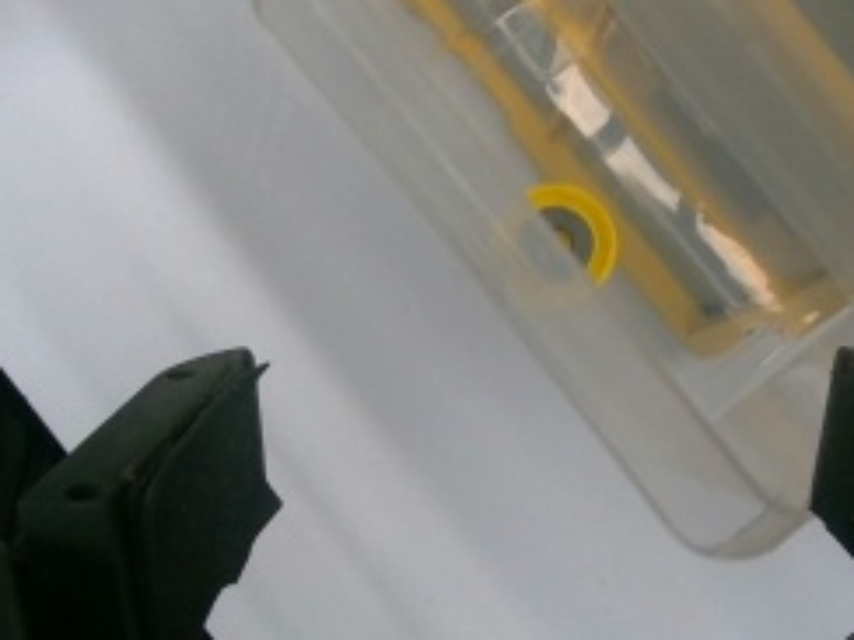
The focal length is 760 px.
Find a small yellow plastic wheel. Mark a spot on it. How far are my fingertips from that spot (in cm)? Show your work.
Where the fingertips would meet: pixel (538, 418), depth ≈ 11.2 cm
Small yellow plastic wheel: pixel (568, 208), depth ≈ 38.7 cm
Forward = object depth − fingertip depth = 38.7 − 11.2 = 27.5 cm
Right of the fingertips ≈ 3.7 cm
Down from the fingertips ≈ -9.1 cm
Total distance = √(forward² + right² + down²) = √(27.5² + 3.7² + (-9.1)²) = 29.2 cm
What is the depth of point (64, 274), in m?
0.390
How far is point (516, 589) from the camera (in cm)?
39.8
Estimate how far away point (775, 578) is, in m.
0.405
